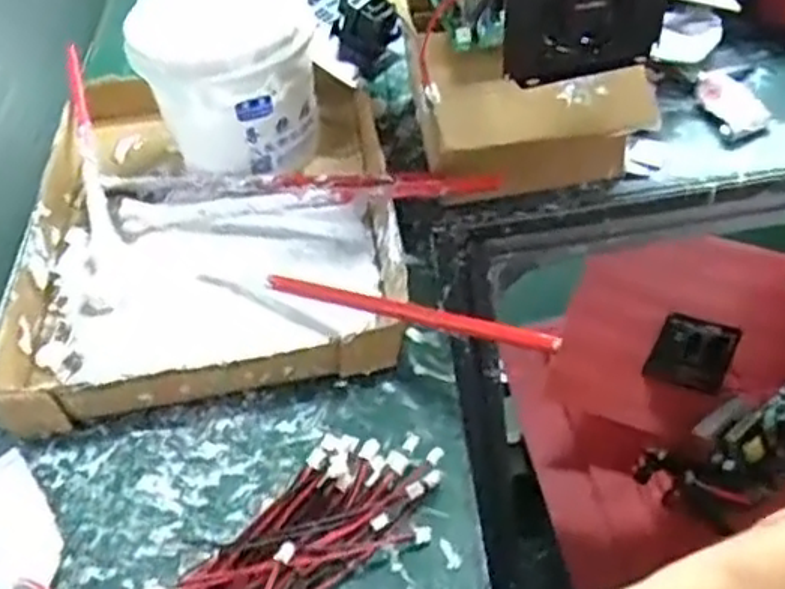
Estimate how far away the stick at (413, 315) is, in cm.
49.4
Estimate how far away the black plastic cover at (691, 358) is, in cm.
102.9
